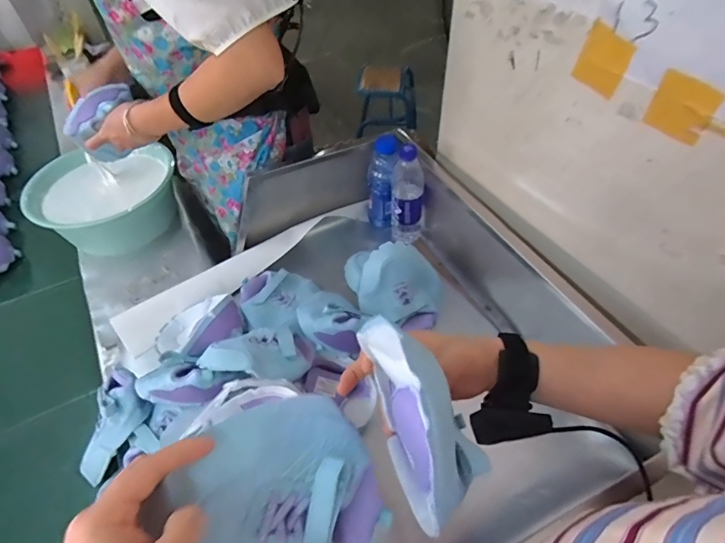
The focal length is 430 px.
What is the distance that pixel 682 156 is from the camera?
17.93 inches

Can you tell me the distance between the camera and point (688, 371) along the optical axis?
1.139 feet

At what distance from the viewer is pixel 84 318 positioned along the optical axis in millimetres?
846

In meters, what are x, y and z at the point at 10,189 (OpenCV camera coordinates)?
(-0.956, -0.222, 1.170)

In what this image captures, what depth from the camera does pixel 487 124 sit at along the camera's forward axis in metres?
0.686

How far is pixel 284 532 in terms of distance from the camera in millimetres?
304

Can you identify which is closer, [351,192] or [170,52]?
[170,52]

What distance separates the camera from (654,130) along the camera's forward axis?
1.518 ft

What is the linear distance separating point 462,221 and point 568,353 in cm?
46.4

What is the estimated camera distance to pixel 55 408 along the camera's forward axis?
0.739 meters

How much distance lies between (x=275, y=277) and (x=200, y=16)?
0.430 metres

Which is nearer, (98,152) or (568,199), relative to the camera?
(568,199)

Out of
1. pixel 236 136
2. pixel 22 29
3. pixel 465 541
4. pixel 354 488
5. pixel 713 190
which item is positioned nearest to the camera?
pixel 354 488

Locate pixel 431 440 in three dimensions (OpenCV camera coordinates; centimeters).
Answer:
(4.0, 9.7, 24.6)

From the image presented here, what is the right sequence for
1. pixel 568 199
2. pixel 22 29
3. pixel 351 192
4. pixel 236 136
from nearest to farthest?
pixel 568 199, pixel 236 136, pixel 351 192, pixel 22 29

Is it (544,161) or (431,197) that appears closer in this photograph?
(544,161)

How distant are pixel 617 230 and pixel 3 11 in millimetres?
2141

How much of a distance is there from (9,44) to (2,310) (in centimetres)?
135.1

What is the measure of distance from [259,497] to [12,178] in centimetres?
133.7

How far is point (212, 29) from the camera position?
554mm

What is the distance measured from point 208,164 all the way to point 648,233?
2.442 feet

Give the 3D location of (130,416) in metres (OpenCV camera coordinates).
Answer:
(-0.332, 0.208, 0.616)

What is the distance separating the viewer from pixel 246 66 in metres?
0.607
